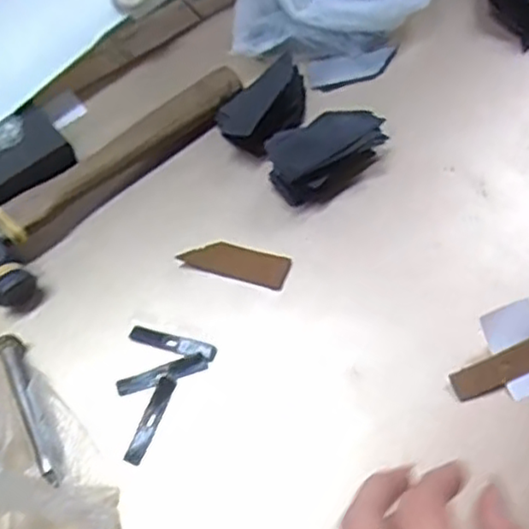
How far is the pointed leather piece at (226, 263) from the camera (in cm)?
42.0
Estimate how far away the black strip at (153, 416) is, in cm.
38.0
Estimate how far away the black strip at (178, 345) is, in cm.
40.0
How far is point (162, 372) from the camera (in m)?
0.39
